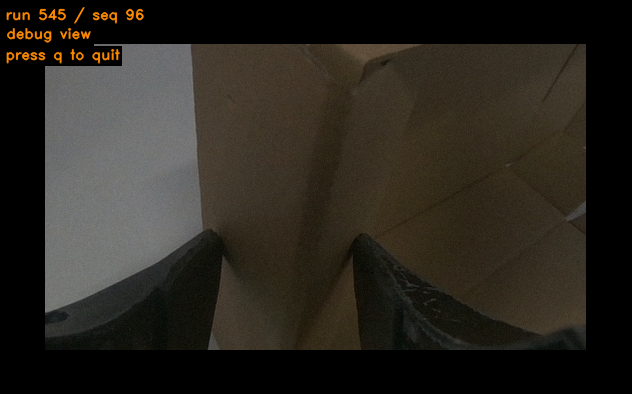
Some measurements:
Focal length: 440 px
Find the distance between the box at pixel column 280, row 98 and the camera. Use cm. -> From the viewpoint of this photo, the box at pixel column 280, row 98 is 9.0 cm away.
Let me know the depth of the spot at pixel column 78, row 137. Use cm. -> The photo places the spot at pixel column 78, row 137 at a depth of 28.6 cm.
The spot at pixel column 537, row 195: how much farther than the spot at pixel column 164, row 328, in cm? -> The spot at pixel column 537, row 195 sits deeper in the scene than the spot at pixel column 164, row 328, by 23.8 cm.
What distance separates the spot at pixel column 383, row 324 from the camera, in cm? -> In this image, the depth of the spot at pixel column 383, row 324 is roughly 9.6 cm.
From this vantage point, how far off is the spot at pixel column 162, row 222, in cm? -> Relative to the camera, the spot at pixel column 162, row 222 sits at a depth of 25.4 cm.
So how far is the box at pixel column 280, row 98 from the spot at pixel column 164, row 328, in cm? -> Between the box at pixel column 280, row 98 and the spot at pixel column 164, row 328, the distance is 5.4 cm.
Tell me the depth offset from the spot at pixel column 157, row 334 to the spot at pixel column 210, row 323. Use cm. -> The spot at pixel column 210, row 323 is farther from the camera than the spot at pixel column 157, row 334 by 4.6 cm.
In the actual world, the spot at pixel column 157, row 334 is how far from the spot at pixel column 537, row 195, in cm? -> From the spot at pixel column 157, row 334 to the spot at pixel column 537, row 195 it is 31.3 cm.
